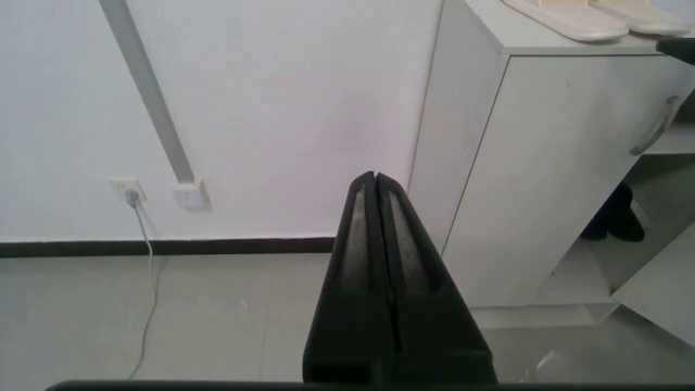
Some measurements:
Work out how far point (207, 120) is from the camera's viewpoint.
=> About 67.2 centimeters from the camera.
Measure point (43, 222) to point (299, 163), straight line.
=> That's roughly 64.6 centimeters.
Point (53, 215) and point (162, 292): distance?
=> My estimate is 30.8 centimeters.
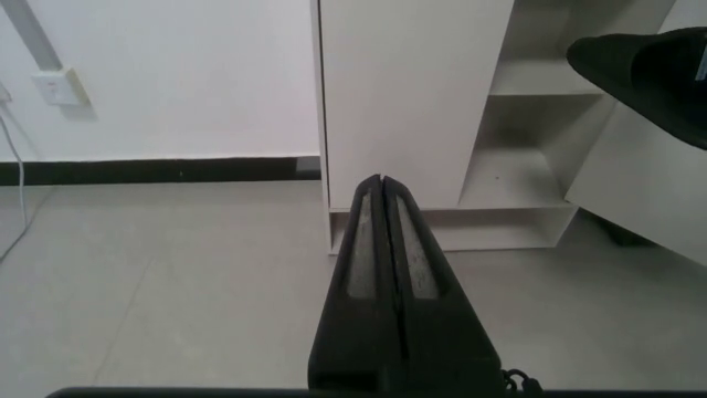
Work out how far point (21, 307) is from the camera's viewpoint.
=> About 61.1 centimeters from the camera.
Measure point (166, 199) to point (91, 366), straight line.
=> That's roughly 35.5 centimeters.
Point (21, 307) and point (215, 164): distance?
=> My estimate is 41.7 centimeters.
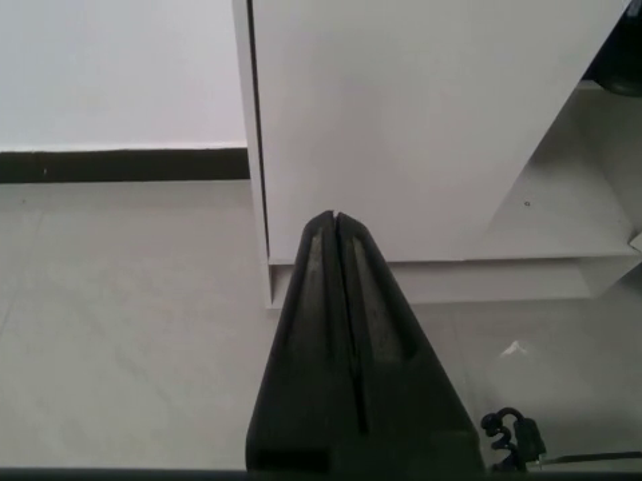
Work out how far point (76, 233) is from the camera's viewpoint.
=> About 60.4 centimeters from the camera.
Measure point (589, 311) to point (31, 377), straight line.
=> That's roughly 71.7 centimeters.
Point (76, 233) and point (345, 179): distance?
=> My estimate is 44.3 centimeters.
